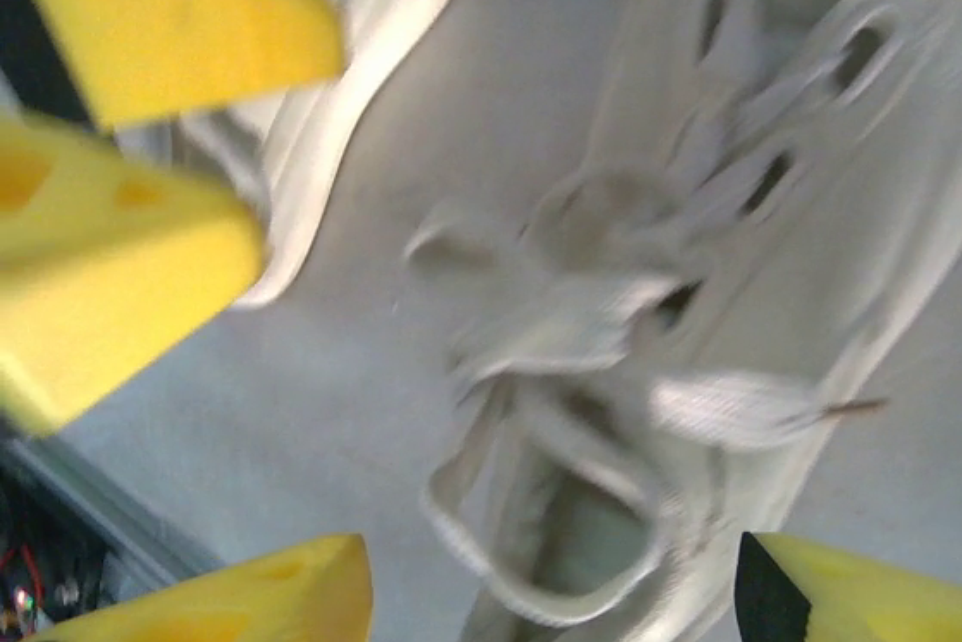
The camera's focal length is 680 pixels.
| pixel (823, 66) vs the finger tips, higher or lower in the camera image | higher |
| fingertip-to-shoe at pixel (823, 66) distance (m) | 0.119 |
